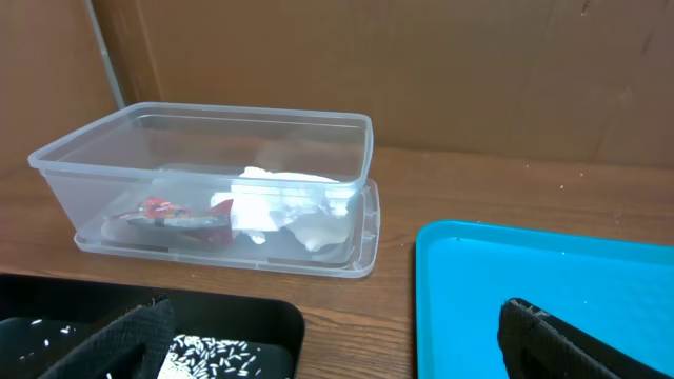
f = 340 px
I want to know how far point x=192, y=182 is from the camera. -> about 12.0 inches
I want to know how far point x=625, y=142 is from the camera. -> about 21.9 inches
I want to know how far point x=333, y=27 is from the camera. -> about 21.3 inches
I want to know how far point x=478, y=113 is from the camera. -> about 22.4 inches
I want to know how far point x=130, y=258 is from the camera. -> about 13.8 inches
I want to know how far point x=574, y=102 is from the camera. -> about 21.1 inches
